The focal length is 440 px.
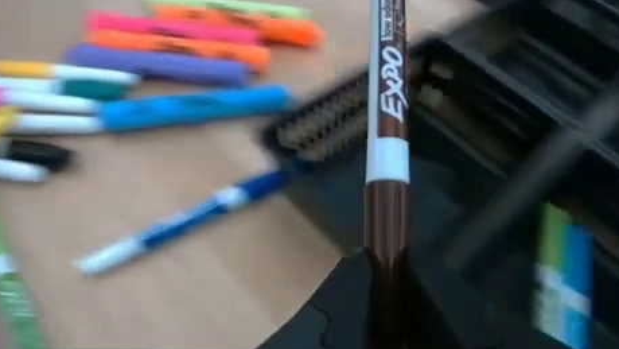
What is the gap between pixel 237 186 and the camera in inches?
10.47

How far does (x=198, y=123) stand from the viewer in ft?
1.005

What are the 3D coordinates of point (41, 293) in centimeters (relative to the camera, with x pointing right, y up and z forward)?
(-13.6, -6.0, 22.6)

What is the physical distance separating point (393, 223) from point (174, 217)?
0.179 meters

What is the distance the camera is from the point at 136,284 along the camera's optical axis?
0.765 feet

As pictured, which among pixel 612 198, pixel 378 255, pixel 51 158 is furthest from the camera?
pixel 51 158

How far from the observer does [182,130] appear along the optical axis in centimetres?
30.2

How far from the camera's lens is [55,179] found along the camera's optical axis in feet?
0.879

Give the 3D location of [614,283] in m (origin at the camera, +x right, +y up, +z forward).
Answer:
(0.176, -0.063, 0.236)

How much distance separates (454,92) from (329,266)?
145 mm

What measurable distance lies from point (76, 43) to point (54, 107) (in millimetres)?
80

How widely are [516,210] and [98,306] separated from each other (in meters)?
0.222

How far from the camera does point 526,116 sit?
0.258 meters

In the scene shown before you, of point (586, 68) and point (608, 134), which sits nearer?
point (608, 134)

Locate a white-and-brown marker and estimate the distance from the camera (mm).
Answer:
(384, 105), 115 mm

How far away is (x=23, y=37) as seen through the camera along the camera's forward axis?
34.3 centimetres

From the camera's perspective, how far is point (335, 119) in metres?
0.268

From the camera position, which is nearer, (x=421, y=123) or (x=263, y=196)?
(x=263, y=196)
